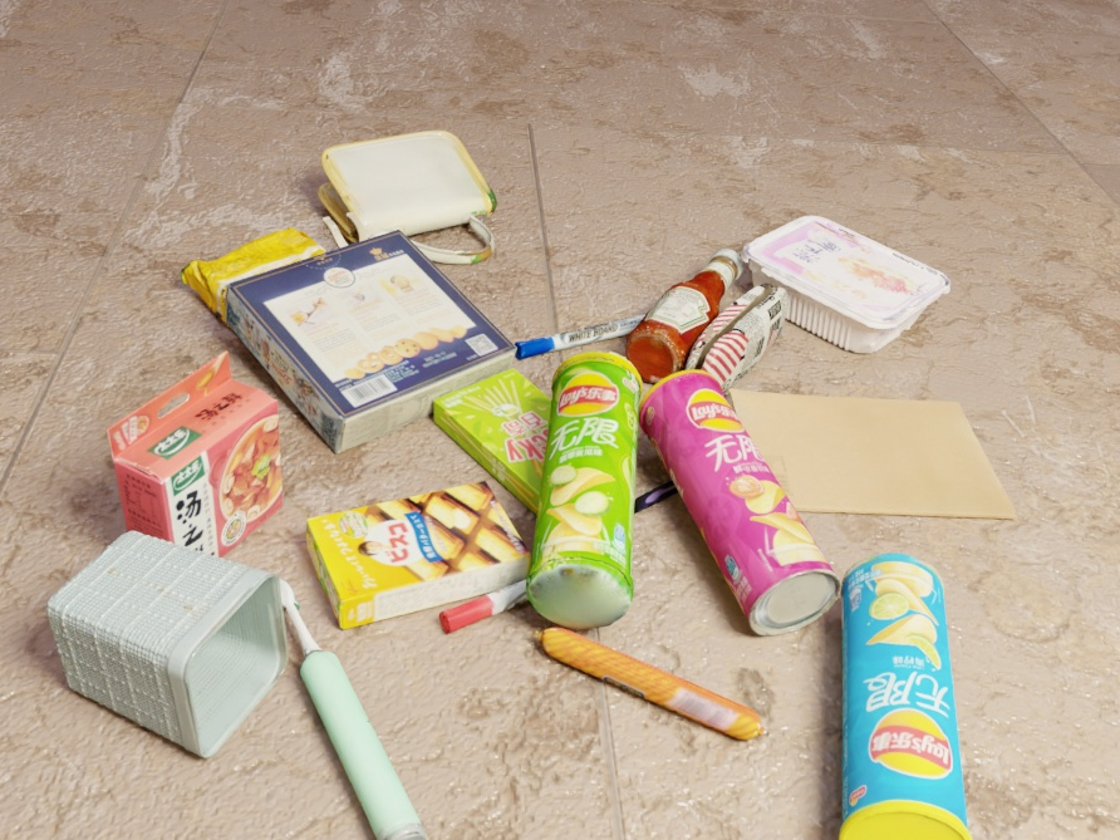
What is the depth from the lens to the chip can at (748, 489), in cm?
84.8
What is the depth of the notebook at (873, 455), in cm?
96.7
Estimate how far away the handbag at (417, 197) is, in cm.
120.0
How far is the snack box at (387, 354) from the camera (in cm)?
98.8
